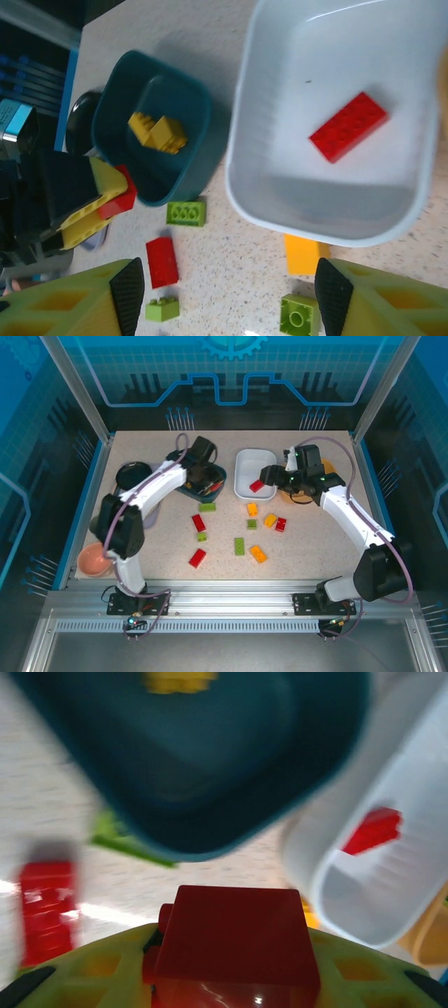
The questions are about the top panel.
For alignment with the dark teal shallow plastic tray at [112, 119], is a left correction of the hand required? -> yes
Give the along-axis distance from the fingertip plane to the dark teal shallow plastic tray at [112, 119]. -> 15.1 inches
